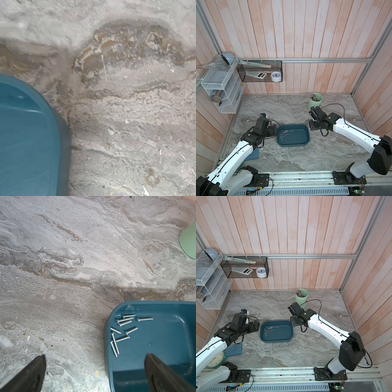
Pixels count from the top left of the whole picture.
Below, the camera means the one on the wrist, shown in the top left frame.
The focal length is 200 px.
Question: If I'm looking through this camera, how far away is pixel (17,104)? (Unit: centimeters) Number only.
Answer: 23.2

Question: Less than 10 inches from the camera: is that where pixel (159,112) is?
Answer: yes

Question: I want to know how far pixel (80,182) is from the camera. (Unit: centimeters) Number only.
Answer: 21.2

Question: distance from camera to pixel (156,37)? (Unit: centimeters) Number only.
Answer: 22.0

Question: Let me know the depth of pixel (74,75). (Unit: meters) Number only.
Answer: 0.230

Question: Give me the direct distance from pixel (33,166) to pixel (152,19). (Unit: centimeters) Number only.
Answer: 19.0

